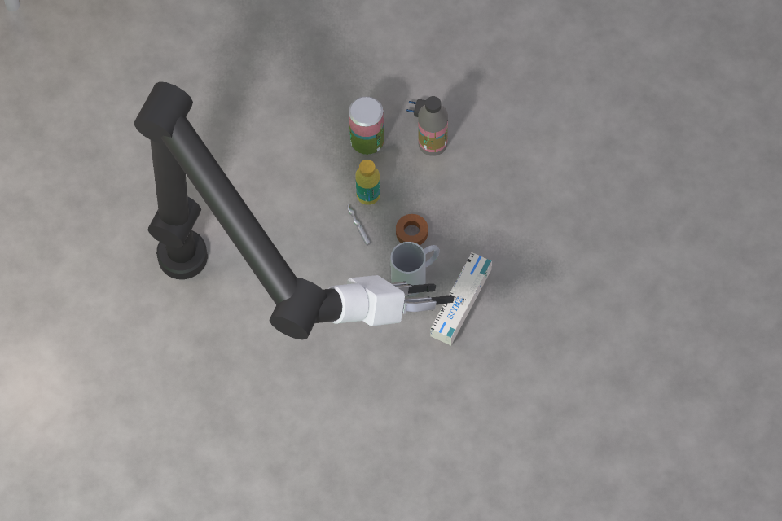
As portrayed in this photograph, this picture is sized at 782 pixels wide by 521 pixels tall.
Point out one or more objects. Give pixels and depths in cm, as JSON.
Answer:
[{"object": "bottle", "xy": [367, 182], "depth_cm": 437.0}]

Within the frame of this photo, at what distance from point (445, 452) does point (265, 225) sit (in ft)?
1.895

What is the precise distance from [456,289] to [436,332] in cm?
9.4

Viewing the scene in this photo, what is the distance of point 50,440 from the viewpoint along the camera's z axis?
4245 mm

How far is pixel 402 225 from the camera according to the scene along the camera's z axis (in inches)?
173.47

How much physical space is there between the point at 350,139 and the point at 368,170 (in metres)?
0.156

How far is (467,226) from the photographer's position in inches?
174.17

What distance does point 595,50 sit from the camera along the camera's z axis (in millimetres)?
4589

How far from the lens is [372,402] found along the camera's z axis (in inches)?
168.08

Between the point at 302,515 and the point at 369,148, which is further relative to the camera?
the point at 369,148

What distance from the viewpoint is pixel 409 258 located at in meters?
4.356

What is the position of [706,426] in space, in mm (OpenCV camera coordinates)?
(581, 307, 4240)

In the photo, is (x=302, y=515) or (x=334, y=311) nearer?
(x=334, y=311)

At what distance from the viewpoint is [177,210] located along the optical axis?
416.0 centimetres

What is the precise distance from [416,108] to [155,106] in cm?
80.4

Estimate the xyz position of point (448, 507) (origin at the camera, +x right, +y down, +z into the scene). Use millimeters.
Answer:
(104, 448, 4179)

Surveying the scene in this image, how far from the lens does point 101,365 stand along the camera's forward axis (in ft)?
14.136
